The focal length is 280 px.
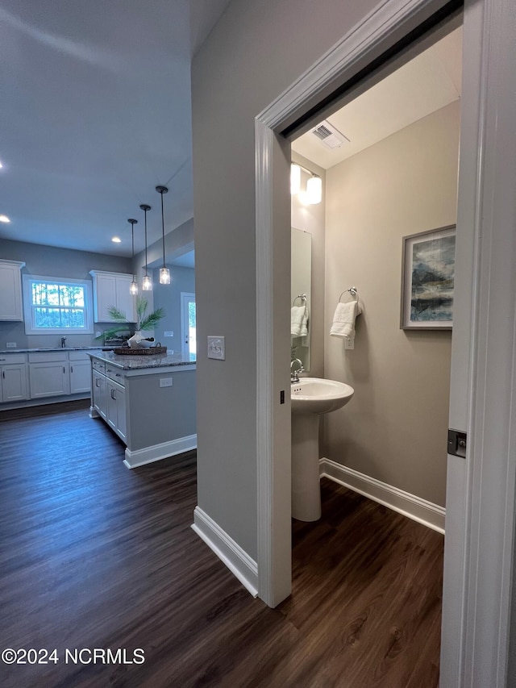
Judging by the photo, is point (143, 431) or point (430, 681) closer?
point (430, 681)

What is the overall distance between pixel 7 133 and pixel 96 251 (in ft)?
12.1

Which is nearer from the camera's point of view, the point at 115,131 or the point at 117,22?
the point at 117,22

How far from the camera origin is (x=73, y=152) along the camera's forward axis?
249cm

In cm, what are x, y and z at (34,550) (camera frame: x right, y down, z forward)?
(-130, 120, 162)

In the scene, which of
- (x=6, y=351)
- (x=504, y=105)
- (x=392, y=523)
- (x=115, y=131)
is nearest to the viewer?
(x=504, y=105)

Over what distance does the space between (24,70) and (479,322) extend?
8.70ft

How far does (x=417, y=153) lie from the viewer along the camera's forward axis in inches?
69.0

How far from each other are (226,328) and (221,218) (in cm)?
57

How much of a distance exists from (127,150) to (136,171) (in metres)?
0.36

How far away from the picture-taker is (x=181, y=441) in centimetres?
296

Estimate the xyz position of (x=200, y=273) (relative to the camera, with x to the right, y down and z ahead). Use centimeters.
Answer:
(-33, -40, 161)

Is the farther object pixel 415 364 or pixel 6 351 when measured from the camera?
pixel 6 351

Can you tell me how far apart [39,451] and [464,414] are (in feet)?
12.3

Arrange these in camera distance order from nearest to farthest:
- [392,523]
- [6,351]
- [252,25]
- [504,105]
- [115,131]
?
[504,105] < [252,25] < [392,523] < [115,131] < [6,351]

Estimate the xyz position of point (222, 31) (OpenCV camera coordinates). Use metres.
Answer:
(-0.18, -1.53, 1.37)

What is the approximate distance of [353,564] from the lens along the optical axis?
4.95 feet

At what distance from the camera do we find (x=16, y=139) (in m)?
2.29

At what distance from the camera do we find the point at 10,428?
144 inches

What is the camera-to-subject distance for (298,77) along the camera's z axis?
3.35 ft

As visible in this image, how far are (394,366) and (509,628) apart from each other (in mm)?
1453

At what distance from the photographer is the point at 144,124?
84.3 inches

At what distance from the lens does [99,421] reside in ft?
12.9
